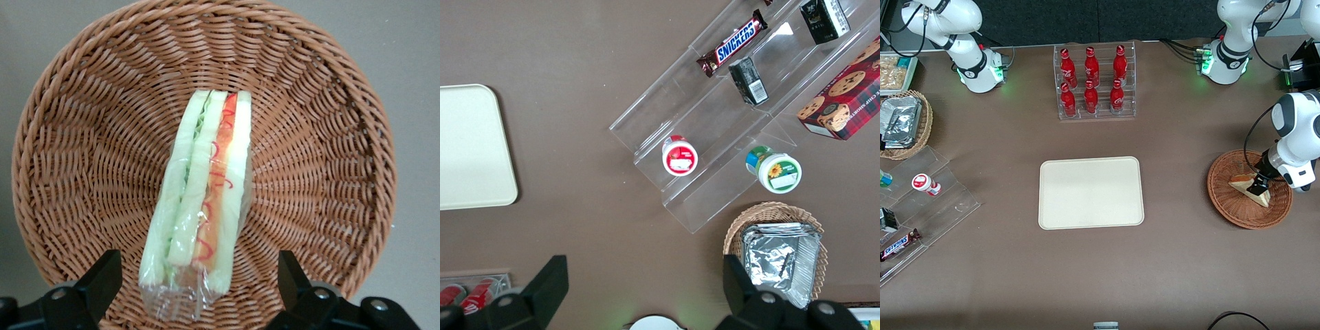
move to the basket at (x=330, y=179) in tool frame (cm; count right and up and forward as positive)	11.1, 2.9, 8.4
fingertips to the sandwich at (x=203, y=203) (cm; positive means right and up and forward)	0.2, 3.5, -0.8
